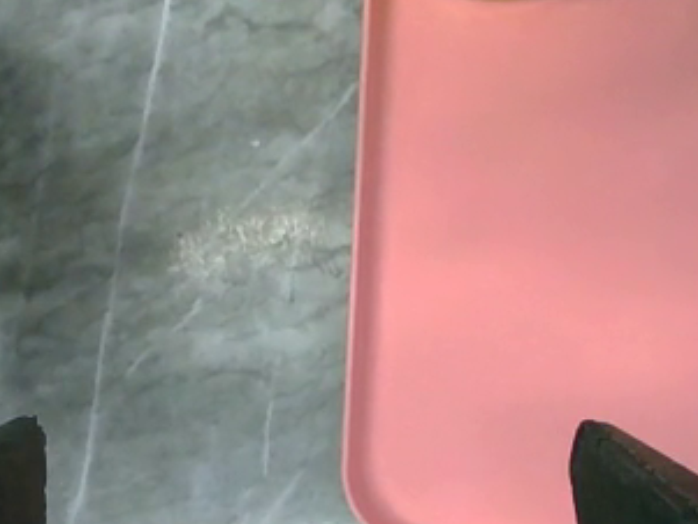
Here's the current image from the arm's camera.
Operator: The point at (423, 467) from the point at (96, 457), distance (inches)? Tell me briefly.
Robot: Taking depth into account, the point at (423, 467) and the point at (96, 457) are 5.4 inches apart.
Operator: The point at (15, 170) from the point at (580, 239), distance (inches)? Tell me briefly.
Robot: Taking depth into account, the point at (15, 170) and the point at (580, 239) are 9.2 inches apart.
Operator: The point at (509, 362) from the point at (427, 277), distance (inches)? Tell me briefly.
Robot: Taking depth into account, the point at (509, 362) and the point at (427, 277) are 1.8 inches apart.
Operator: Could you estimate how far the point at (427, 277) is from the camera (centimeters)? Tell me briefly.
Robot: The distance between the lens and the point at (427, 277) is 35.2 centimeters.
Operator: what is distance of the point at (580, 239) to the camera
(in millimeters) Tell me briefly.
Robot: The estimated depth of the point at (580, 239) from the camera is 343 millimeters.
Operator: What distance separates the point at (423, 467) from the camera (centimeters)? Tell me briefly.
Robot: The distance between the lens and the point at (423, 467) is 35.1 centimeters.
